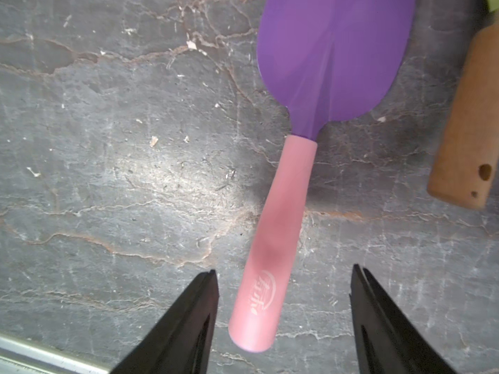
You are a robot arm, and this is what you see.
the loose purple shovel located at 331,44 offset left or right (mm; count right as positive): 25
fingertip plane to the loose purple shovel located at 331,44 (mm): 69
